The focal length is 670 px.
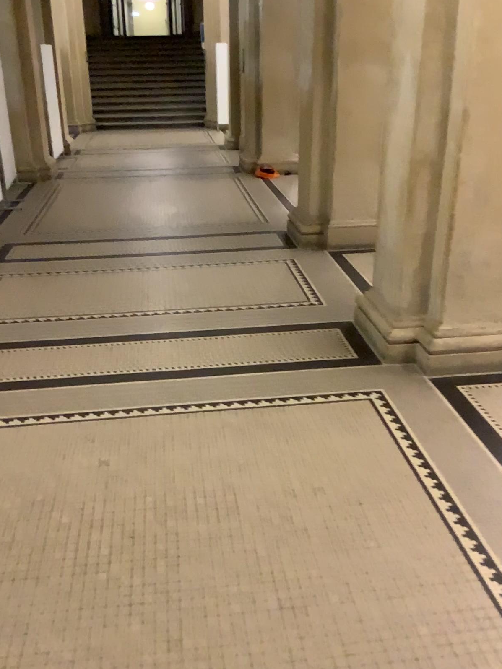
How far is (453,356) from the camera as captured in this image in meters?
4.06

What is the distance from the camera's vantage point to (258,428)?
3513mm

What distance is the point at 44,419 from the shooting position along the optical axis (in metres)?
3.59

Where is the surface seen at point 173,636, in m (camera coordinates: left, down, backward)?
(0.26, 1.02, -2.28)

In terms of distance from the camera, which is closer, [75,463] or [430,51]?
[75,463]

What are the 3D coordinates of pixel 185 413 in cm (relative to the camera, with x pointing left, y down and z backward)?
(36, 43, -368)

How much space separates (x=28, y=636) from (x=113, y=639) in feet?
0.96

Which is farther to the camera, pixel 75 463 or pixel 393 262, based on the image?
pixel 393 262

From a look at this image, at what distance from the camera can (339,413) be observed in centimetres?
366

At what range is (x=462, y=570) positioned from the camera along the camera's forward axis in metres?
2.57

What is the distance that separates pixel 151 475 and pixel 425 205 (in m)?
2.19

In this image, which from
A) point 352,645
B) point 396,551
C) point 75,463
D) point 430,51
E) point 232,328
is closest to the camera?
point 352,645

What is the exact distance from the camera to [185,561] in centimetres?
261

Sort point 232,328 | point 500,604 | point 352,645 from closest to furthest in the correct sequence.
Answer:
point 352,645
point 500,604
point 232,328

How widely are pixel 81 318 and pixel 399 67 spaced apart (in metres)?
2.70

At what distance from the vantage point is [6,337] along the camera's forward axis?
449cm

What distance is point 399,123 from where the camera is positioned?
3964 mm

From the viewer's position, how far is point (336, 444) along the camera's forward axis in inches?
133

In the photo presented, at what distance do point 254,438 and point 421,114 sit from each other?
206 centimetres

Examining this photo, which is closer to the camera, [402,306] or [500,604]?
[500,604]

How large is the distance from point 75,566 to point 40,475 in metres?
0.67

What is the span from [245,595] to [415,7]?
315 cm

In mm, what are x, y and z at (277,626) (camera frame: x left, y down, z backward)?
(-88, 999, -2319)
